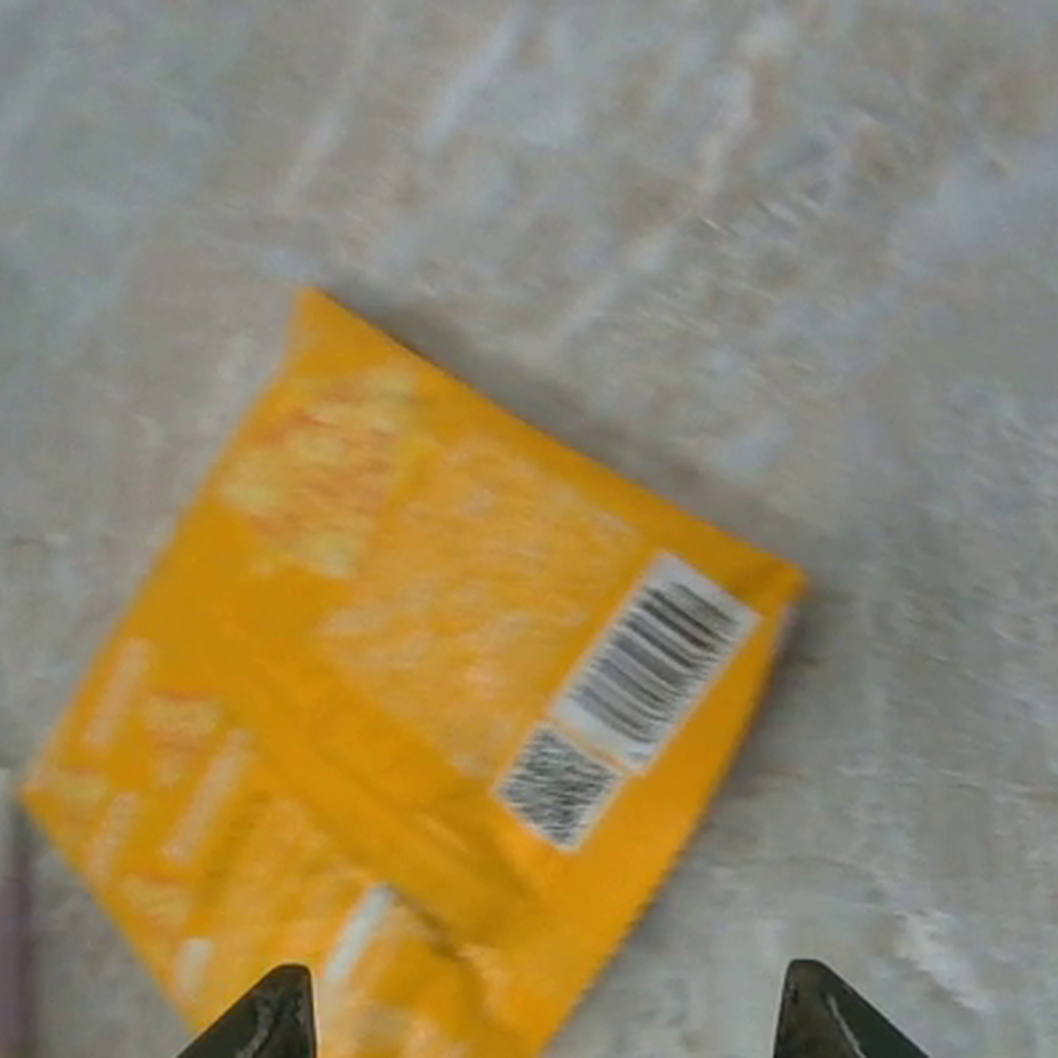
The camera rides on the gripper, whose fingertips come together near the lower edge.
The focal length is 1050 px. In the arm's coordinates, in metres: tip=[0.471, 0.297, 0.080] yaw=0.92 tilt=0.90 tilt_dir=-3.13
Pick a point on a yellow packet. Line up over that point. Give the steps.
Yellow packet: pixel (405, 724)
Where the gripper would land: (836, 965)
Gap right in the picture ≈ -0.062 m
Gap up in the picture ≈ 0.037 m
Picture right, in the arm's axes = (cos(yaw), sin(yaw)) = (cos(0.92), sin(0.92)) = (0.606, 0.796)
Picture up, in the arm's axes = (-sin(yaw), cos(yaw)) = (-0.796, 0.606)
Move = gap right × picture right + gap up × picture up = -0.062 × (0.606, 0.796) + 0.037 × (-0.796, 0.606) = (-0.067, -0.027) m
New position = tip + move = (0.471, 0.297) + (-0.067, -0.027) = (0.404, 0.270) m
Length of the move = √((-0.067)² + (-0.027)²) = 0.072 m
Lined up to begin with (within 0.02 m)? 0.072 ≥ 0.02, so no
